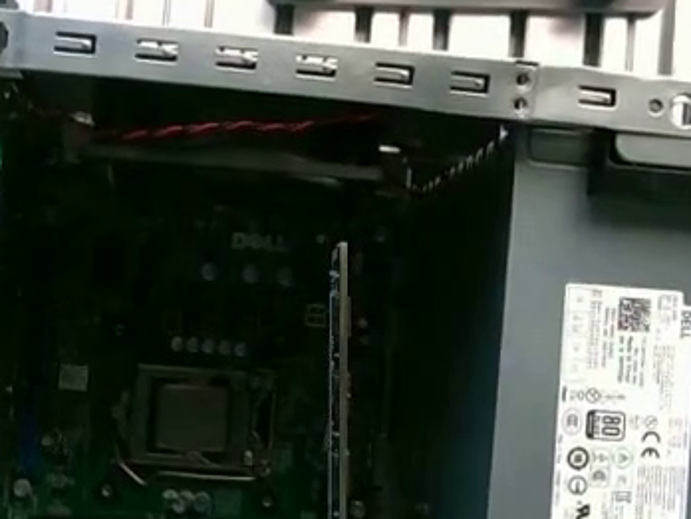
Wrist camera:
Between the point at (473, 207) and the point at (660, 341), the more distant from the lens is the point at (473, 207).
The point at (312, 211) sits 377 mm from the camera.
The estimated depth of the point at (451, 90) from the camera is 229 mm.
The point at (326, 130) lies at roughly 234 mm from the camera.
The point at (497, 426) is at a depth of 239 mm.
